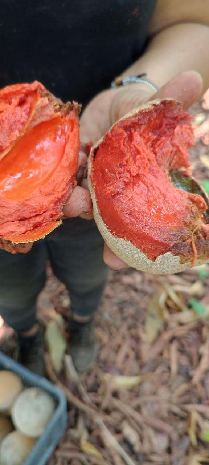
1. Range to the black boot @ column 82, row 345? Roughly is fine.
1.5 metres
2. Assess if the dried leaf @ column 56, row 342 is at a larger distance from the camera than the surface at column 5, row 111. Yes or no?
Yes
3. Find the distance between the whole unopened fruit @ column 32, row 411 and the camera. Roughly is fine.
1.2 metres
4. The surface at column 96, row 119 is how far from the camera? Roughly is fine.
1.1 metres
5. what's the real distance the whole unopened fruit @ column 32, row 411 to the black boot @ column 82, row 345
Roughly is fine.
0.3 metres
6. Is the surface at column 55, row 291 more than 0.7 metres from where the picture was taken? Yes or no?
Yes
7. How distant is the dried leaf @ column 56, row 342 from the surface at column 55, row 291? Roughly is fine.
0.2 metres
